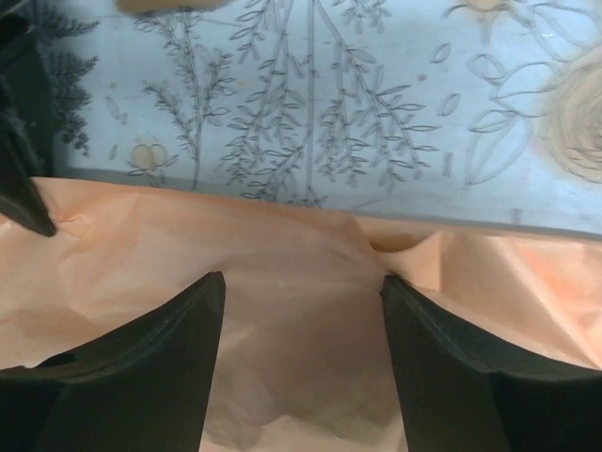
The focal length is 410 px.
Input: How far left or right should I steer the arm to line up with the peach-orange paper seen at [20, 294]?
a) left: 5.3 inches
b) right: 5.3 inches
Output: a
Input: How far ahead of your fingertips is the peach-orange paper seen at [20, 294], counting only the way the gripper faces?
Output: 0.6 inches
